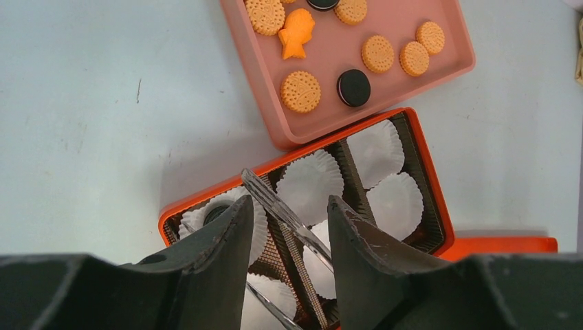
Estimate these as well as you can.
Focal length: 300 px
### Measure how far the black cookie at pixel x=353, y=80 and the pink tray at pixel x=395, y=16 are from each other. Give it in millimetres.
About 133 mm apart.

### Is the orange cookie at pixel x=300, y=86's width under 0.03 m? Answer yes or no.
No.

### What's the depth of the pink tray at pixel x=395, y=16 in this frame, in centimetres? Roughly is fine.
Approximately 41 cm.

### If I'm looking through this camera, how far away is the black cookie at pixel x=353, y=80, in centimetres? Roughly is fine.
Close to 37 cm.

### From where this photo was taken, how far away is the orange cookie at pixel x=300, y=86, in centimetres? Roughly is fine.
Somewhere near 34 cm.

